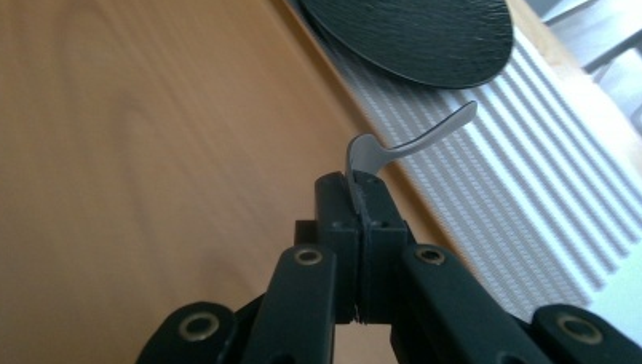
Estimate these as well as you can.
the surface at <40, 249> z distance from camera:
14.6 centimeters.
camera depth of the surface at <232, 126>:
19.7 centimeters.
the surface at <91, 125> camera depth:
17.2 centimeters.
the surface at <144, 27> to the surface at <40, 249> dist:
13.4 centimeters.
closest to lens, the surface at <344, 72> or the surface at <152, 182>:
The surface at <152, 182>.
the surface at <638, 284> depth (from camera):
26.1 centimeters.
